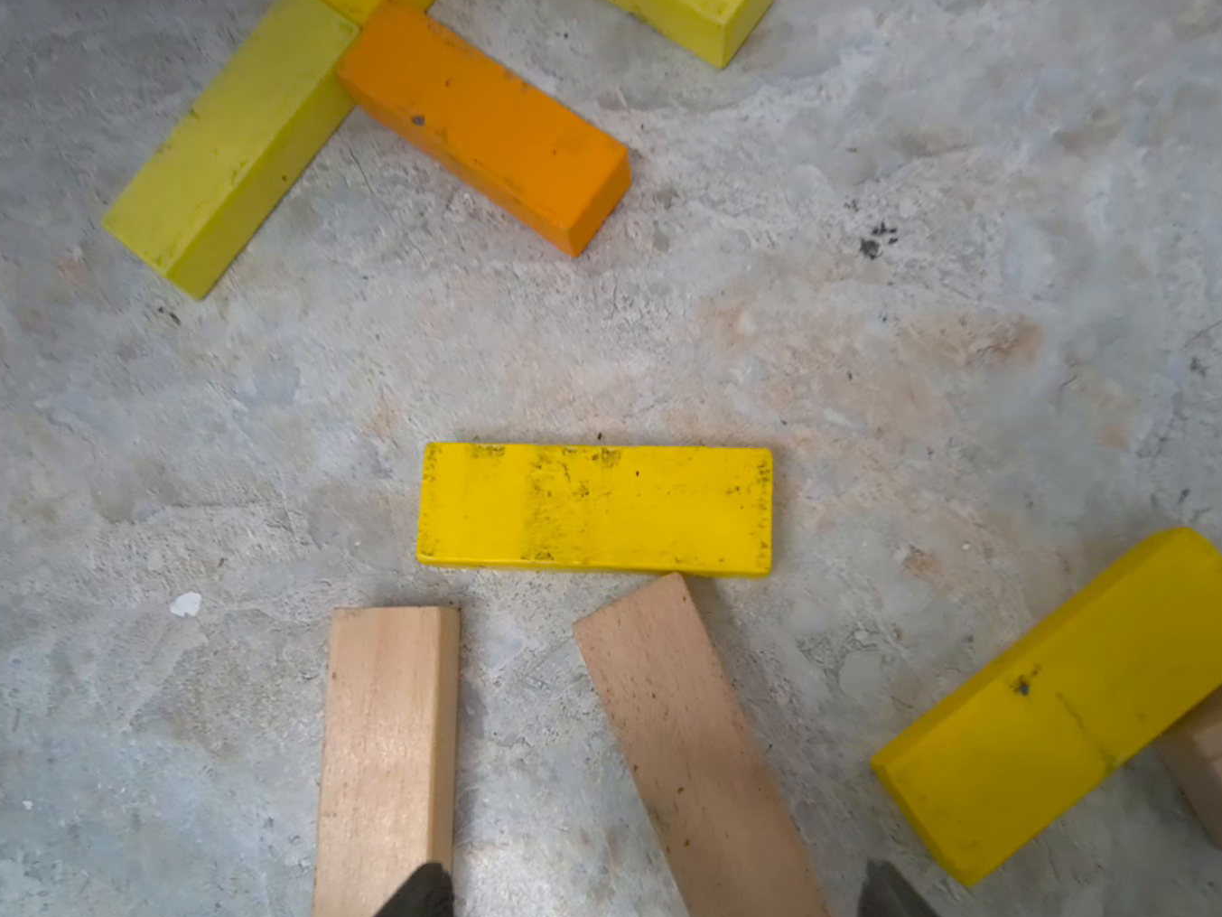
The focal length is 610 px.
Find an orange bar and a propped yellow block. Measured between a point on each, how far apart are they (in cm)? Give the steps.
Orange bar: pixel (524, 150), depth ≈ 17.1 cm
Propped yellow block: pixel (199, 199), depth ≈ 17.9 cm
Gap across the image ≈ 9.7 cm
Depth gap = 17.9 - 17.1 = 0.8 cm
Straight-line distance = √(gap across the image² + depth gap²) = √(9.7² + 0.8²) = 9.7 cm
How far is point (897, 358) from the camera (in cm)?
17.0
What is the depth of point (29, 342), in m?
0.194
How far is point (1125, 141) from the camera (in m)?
0.174
